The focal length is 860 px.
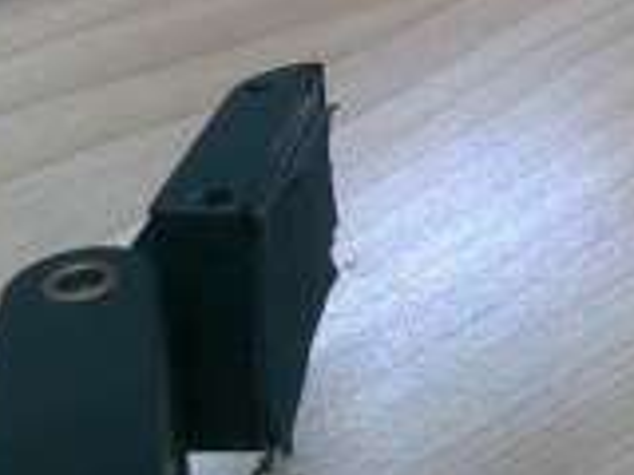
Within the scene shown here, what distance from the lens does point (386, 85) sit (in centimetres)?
16.8

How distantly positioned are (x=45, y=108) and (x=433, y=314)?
0.08m

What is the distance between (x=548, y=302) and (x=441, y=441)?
31 mm

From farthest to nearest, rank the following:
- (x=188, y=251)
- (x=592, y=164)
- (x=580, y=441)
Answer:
(x=592, y=164) > (x=580, y=441) > (x=188, y=251)

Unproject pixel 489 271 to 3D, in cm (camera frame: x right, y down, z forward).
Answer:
(3.1, 0.6, 15.2)

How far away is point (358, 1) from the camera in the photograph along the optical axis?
176mm

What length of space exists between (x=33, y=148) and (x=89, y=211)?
0.053 ft

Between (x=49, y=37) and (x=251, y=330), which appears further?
(x=49, y=37)

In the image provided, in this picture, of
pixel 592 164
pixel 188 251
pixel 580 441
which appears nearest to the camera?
pixel 188 251

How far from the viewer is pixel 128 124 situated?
162 mm

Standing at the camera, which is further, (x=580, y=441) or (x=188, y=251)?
(x=580, y=441)

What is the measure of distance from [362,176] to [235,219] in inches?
3.32

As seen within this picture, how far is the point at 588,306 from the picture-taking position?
150 millimetres

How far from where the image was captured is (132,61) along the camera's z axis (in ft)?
0.55

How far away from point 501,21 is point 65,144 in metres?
0.09

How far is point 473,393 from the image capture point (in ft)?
0.47

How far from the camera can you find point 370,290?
0.15 meters

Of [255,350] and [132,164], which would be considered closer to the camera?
[255,350]

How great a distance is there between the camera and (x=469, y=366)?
0.475ft

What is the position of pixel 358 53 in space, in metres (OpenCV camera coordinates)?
(0.009, -0.037, 0.171)

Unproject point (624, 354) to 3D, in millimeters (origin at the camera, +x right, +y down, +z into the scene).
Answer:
(54, 21, 146)

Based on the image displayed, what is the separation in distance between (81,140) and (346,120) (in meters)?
0.05

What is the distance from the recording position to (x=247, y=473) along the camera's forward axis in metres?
0.14
